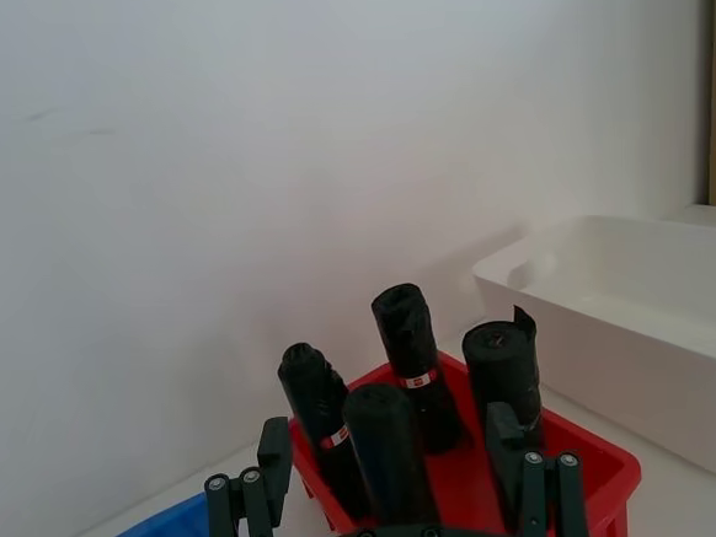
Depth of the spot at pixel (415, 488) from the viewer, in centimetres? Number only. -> 28.4
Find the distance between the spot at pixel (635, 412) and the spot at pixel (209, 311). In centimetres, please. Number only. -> 38.9
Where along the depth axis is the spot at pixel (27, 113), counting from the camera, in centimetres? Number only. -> 38.0
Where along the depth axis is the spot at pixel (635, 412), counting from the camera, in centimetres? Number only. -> 38.4
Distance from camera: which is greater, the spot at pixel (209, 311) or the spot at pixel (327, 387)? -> spot at pixel (209, 311)
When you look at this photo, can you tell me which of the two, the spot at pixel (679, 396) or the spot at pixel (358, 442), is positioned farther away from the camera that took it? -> spot at pixel (679, 396)
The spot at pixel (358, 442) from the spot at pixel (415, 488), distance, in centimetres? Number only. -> 4.6
